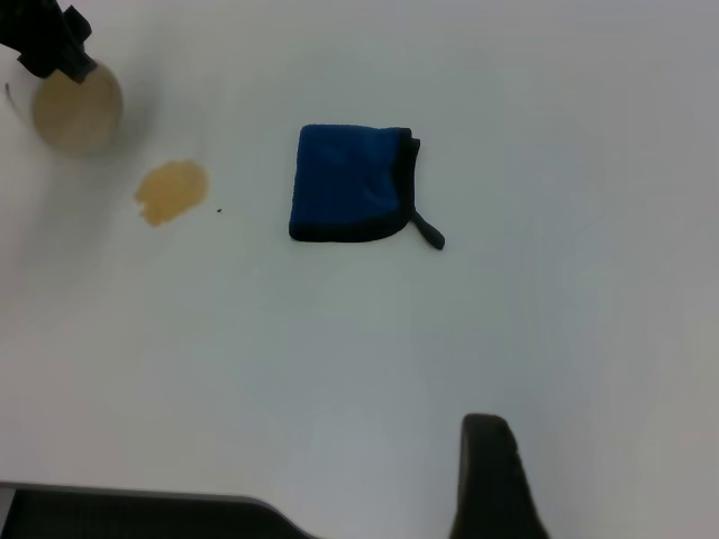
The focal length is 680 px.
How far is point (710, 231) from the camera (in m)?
0.562
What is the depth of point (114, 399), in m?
0.508
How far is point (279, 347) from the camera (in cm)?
52.4
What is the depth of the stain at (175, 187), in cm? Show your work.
Physical size ≈ 6.0 cm
Edges: (144, 203), (206, 173)
Apparent size = √((206 - 144)² + (203 - 173)²) = 69 px
Distance = focal length × physical size / apparent size = 680 × 6.0 / 69 = 59.1 cm
